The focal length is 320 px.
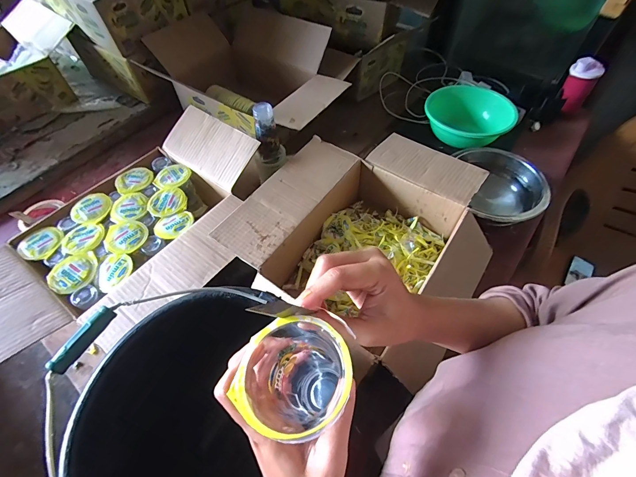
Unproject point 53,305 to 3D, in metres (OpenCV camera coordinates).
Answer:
(-0.424, 0.107, 0.510)

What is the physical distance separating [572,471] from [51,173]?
1.105 metres

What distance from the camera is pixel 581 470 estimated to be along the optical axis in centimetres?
17.0

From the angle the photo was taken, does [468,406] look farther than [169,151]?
No

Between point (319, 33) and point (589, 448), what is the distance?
3.087 feet

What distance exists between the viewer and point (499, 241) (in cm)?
74.6

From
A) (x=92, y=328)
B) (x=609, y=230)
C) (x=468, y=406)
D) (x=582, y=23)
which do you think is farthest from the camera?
(x=582, y=23)

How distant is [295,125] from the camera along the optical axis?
2.411 ft

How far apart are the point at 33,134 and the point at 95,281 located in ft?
2.232

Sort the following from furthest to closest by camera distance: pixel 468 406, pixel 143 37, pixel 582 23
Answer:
pixel 582 23, pixel 143 37, pixel 468 406

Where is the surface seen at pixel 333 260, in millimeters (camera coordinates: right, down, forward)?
(11, 16, 231)

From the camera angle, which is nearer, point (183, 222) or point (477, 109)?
point (183, 222)

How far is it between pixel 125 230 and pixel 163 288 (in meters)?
0.168

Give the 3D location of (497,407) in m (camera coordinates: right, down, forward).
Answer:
(0.132, 0.124, 0.233)

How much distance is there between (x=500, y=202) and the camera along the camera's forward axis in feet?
2.453

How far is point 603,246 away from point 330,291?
4.584 ft

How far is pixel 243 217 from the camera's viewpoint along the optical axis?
0.590 meters

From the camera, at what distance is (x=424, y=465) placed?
0.262m

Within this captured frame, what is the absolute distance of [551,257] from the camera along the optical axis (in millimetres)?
1216

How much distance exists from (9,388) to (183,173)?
1.300m

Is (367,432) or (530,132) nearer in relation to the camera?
(367,432)

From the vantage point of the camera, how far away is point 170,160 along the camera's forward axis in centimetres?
71.5

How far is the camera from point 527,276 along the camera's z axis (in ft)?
3.987
